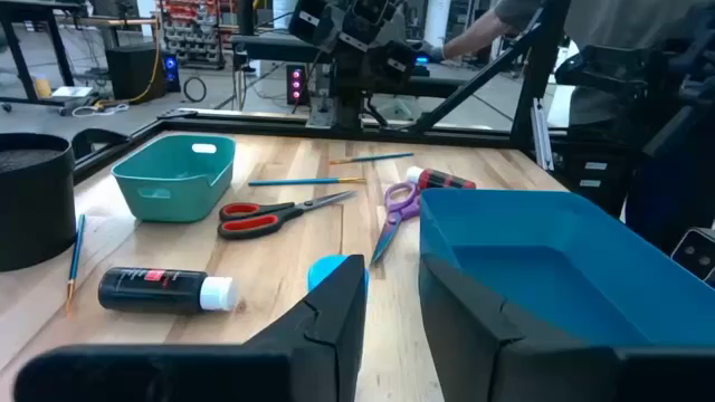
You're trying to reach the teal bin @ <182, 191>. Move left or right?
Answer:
I'm going with left.
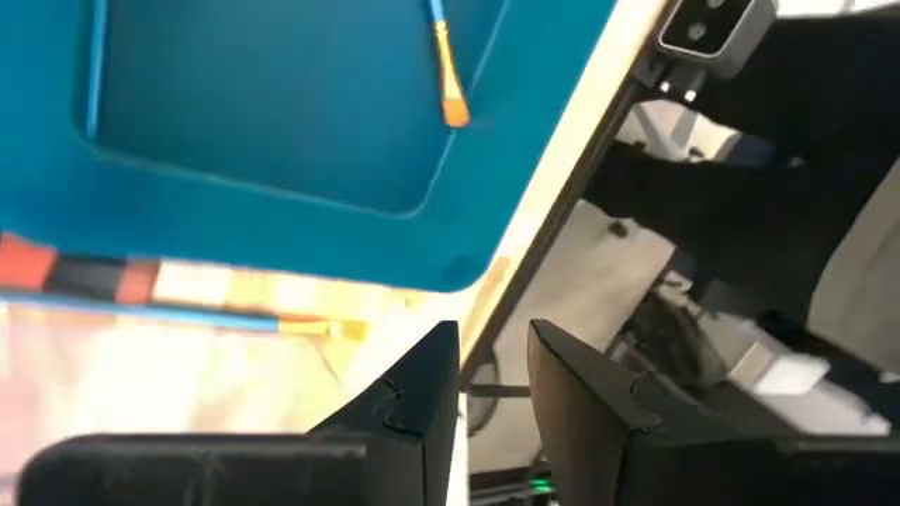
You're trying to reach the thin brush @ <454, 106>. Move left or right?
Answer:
I'm going with left.
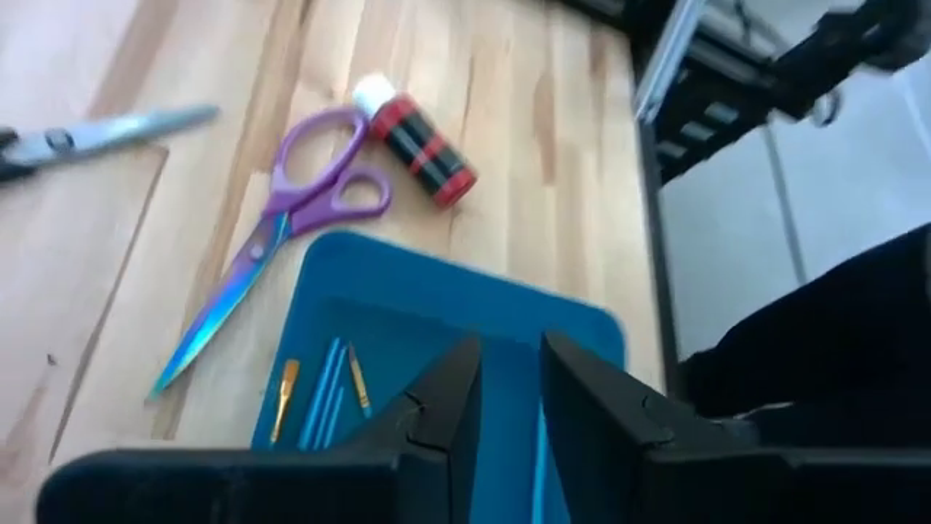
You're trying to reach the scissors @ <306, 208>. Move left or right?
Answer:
I'm going with left.
